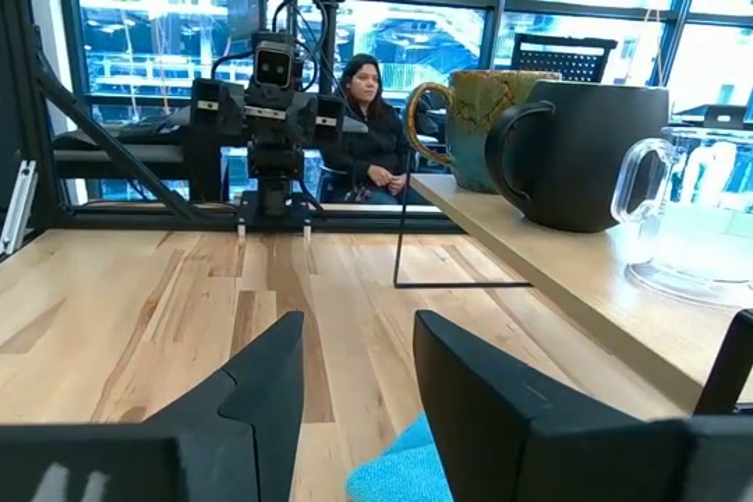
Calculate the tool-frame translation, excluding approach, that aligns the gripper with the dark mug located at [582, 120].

Right 16.6 cm; up 3.2 cm

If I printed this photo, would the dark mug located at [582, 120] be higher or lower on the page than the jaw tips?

Higher

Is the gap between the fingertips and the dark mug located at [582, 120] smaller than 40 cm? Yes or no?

Yes

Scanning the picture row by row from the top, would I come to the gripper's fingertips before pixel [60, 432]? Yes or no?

Yes

